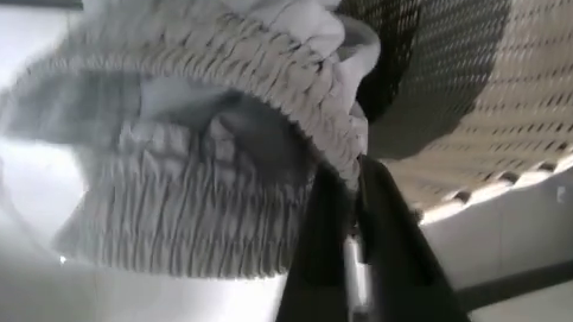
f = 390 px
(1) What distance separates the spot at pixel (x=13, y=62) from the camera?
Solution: Close to 50.5cm.
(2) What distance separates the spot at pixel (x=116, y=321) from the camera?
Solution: Close to 55.1cm.
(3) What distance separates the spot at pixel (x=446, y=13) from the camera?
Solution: Close to 47.7cm.
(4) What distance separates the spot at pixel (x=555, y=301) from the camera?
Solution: Close to 69.7cm.
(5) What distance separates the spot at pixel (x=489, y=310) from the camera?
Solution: Close to 67.7cm.
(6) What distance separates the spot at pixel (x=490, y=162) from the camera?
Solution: Close to 25.2cm.
